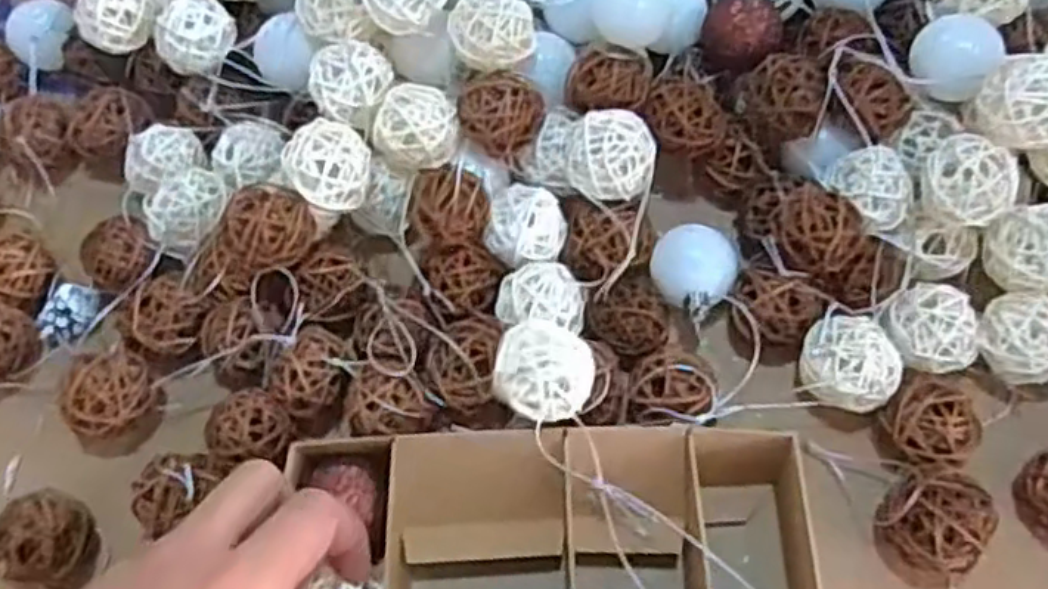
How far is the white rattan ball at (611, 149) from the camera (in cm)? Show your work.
Edge pixels: (611, 109), (611, 202)
True size ≈ 4.3 cm
Size in pixels = 202 - 109 = 93 px
Focal length ≈ 930 px
Distance from the camera = focal length · true size / size in pixels = 930 · 4.3 / 93 = 43.0 cm
